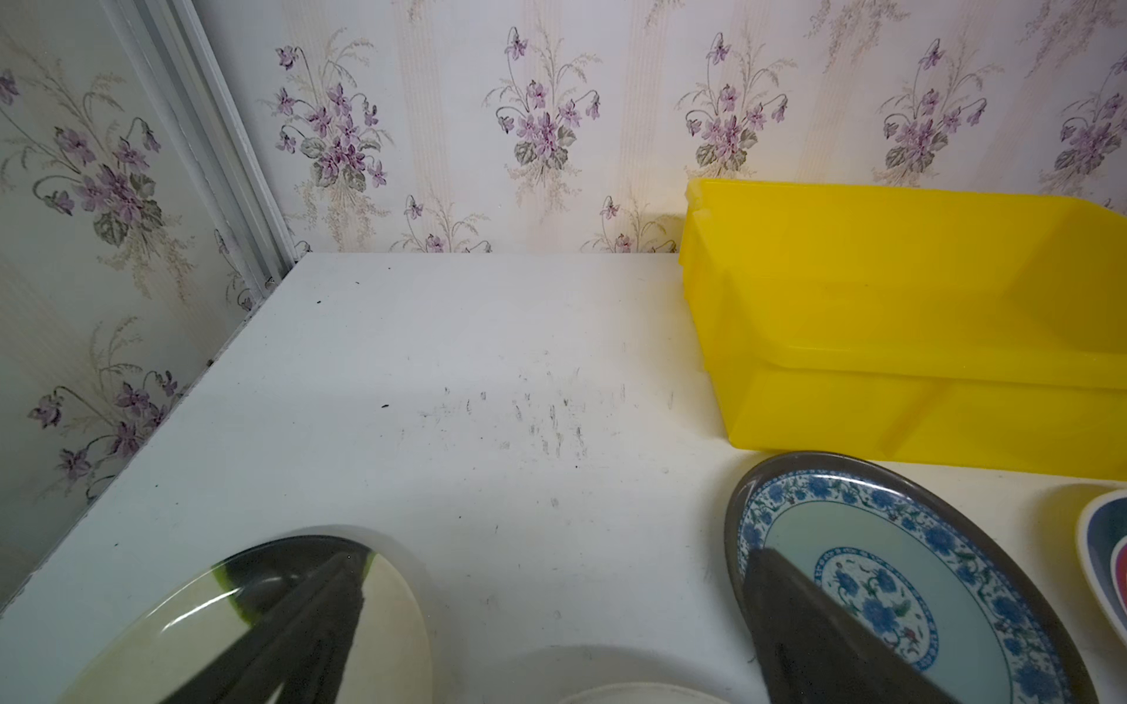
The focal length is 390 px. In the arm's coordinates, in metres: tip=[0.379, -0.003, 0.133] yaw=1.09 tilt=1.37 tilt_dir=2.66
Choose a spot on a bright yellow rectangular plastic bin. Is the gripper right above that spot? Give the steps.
Bright yellow rectangular plastic bin: pixel (913, 324)
Where the gripper would land: below the picture
Offset right in the picture ≈ 0.342 m
Offset up in the picture ≈ 0.259 m
Picture right, in the arm's axes = (cos(yaw), sin(yaw)) = (cos(1.09), sin(1.09)) = (0.462, 0.887)
Picture up, in the arm's axes = (-sin(yaw), cos(yaw)) = (-0.887, 0.462)
Move = offset right × picture right + offset up × picture up = 0.342 × (0.462, 0.887) + 0.259 × (-0.887, 0.462) = (-0.072, 0.423) m
New position = tip + move = (0.379, -0.003) + (-0.072, 0.423) = (0.307, 0.420) m
Length of the move = √((-0.072)² + 0.423²) = 0.429 m
Lined up (within 0.02 m)? 0.429 ≥ 0.02, so no
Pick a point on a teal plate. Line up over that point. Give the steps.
Teal plate: pixel (890, 551)
Where the gripper would land: below the picture
Offset right in the picture ≈ 0.187 m
Offset up in the picture ≈ 0.061 m
Picture right, in the arm's axes = (cos(yaw), sin(yaw)) = (cos(1.09), sin(1.09)) = (0.462, 0.887)
Picture up, in the arm's axes = (-sin(yaw), cos(yaw)) = (-0.887, 0.462)
Move = offset right × picture right + offset up × picture up = 0.187 × (0.462, 0.887) + 0.061 × (-0.887, 0.462) = (0.032, 0.194) m
New position = tip + move = (0.379, -0.003) + (0.032, 0.194) = (0.411, 0.191) m
Length of the move = √(0.032² + 0.194²) = 0.197 m
Lined up already (within 0.02 m)? 0.197 ≥ 0.02, so no
